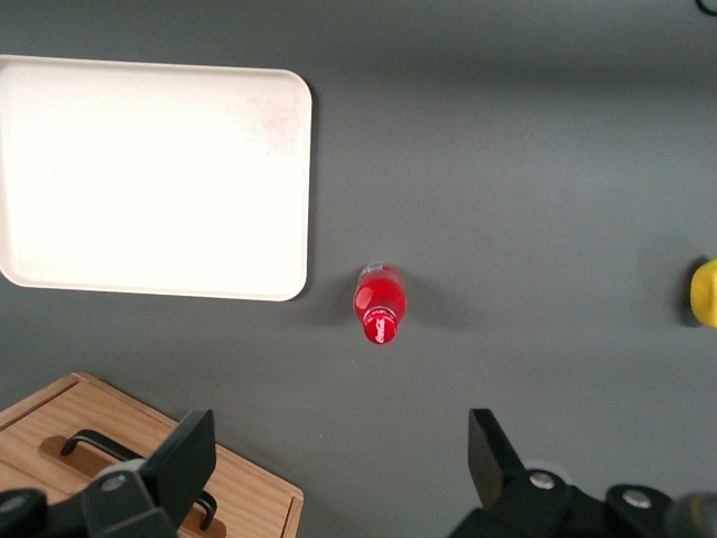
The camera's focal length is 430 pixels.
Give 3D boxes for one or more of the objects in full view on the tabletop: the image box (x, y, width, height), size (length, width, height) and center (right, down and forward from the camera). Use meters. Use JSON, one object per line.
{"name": "red bottle", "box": [354, 262, 53, 82], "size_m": [0.047, 0.042, 0.186], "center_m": [0.020, 0.024, 0.440]}

